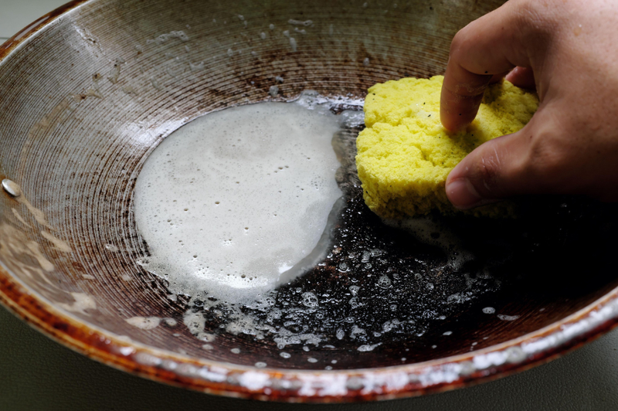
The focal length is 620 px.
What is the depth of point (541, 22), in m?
0.256
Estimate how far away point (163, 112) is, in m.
0.382
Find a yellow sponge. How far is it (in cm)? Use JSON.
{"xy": [426, 144], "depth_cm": 31.6}
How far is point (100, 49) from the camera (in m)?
0.364
